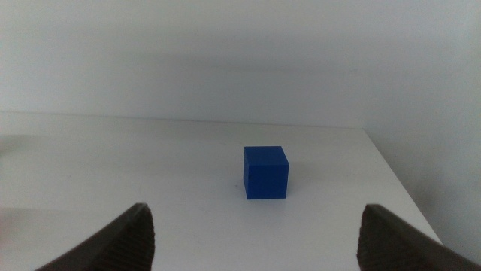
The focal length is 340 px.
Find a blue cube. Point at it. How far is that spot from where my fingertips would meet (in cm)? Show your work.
Where the fingertips would meet: at (256, 229), depth ≈ 11.9 cm
Blue cube: at (264, 172), depth ≈ 41.5 cm
Forward = object depth - fingertip depth = 41.5 - 11.9 = 29.6 cm
Right of the fingertips ≈ 2.9 cm
Down from the fingertips ≈ 1.1 cm
Straight-line distance = sqrt(forward^2 + right^2 + down^2) = sqrt(29.6^2 + 2.9^2 + 1.1^2) = 29.8 cm
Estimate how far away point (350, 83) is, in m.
0.62
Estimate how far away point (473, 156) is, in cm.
53.0
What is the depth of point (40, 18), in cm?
60.9
